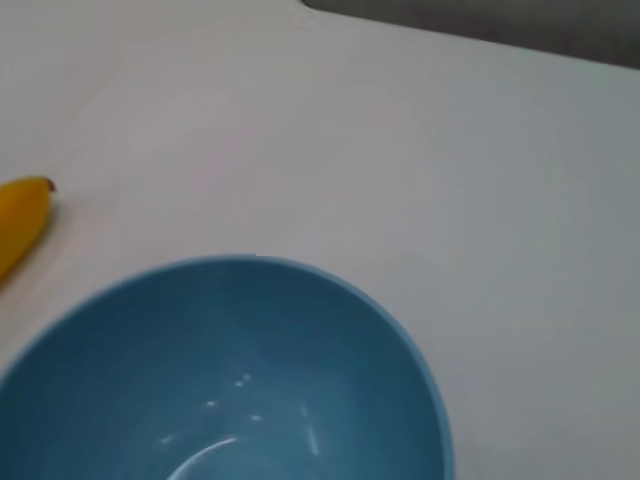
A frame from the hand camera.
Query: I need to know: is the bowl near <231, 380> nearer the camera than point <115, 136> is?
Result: Yes
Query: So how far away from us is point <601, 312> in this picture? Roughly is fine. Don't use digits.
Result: Twenty-nine centimetres
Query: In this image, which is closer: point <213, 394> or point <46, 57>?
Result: Point <213, 394>
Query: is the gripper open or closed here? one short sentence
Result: Can't tell, no gripper fingers are visible in the frame.
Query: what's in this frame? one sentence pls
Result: An empty blue bowl sits on a white surface, with the end of a yellow banana-like object at the left edge and a gray strip along the top right.
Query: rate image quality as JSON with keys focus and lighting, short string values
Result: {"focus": "soft, slightly blurry", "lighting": "dim but even, with small glare spots"}
